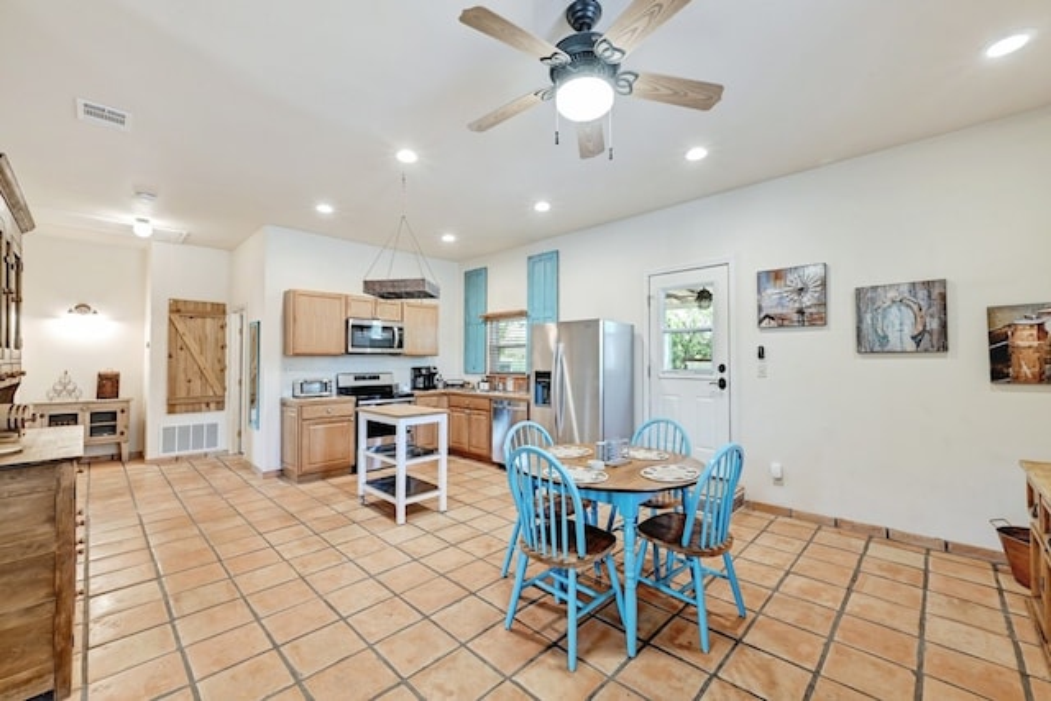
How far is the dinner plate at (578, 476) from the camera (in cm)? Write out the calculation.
Endpoints: (541, 471), (607, 479)
Actual size ≈ 32.7 cm
Apparent size = √((607 − 541)² + (479 − 471)²) = 66 px
Focal length ≈ 460 px
Distance = focal length × actual size / apparent size = 460 × 32.7 / 66 = 227.9 cm
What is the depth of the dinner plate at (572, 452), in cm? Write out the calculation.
Endpoints: (550, 452), (592, 450)
Actual size ≈ 26.4 cm
Apparent size = √((592 − 550)² + (452 − 450)²) = 42 px
Distance = focal length × actual size / apparent size = 460 × 26.4 / 42 = 289.1 cm
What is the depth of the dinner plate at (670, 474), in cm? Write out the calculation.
Endpoints: (640, 473), (700, 473)
Actual size ≈ 30.7 cm
Apparent size = 700 − 640 = 60 px
Distance = focal length × actual size / apparent size = 460 × 30.7 / 60 = 235.4 cm
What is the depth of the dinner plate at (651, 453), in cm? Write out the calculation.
Endpoints: (628, 452), (669, 457)
Actual size ≈ 24.8 cm
Apparent size = √((669 − 628)² + (457 − 452)²) = 41 px
Distance = focal length × actual size / apparent size = 460 × 24.8 / 41 = 278.2 cm
